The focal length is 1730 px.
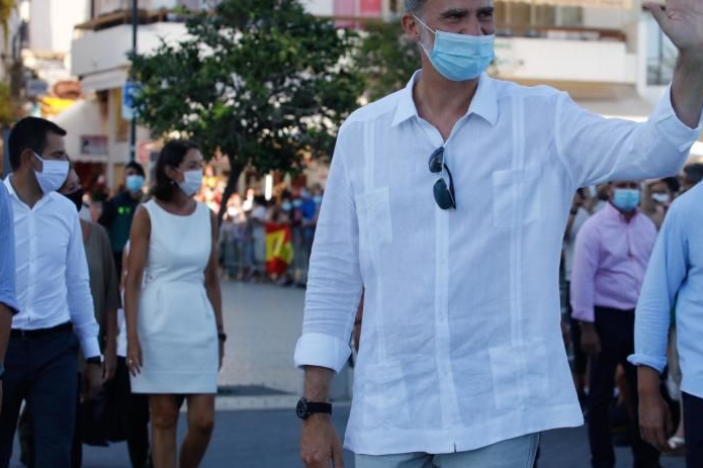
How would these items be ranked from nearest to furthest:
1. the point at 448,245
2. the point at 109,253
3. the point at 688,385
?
1. the point at 448,245
2. the point at 688,385
3. the point at 109,253

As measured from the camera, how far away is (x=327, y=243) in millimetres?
4778

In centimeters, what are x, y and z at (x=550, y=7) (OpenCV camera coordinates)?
(598, -680, 5165)

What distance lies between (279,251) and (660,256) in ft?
96.6

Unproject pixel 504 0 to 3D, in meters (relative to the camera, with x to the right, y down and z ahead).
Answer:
(4.34, -6.64, 48.95)

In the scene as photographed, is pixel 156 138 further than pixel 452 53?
Yes

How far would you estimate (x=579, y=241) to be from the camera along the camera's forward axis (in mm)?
11648

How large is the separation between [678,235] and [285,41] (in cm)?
1058

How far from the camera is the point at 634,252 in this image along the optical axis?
38.1 ft

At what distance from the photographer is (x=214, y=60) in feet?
57.3

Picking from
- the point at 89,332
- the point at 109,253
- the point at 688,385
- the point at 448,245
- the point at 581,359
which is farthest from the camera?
the point at 581,359

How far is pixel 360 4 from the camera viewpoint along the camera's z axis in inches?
1955

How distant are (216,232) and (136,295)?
2.36 ft

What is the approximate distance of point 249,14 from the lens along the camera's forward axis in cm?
1767

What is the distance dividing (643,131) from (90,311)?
479 centimetres

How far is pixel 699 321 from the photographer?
22.5 feet

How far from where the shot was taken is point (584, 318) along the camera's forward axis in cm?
1147

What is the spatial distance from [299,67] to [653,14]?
1323 centimetres

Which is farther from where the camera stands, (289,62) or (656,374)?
(289,62)

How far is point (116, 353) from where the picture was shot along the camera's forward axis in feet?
32.8

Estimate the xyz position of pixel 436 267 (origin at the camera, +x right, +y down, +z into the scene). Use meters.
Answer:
(0.22, 0.09, 4.52)

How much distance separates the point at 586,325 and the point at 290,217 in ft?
80.5

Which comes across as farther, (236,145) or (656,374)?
(236,145)
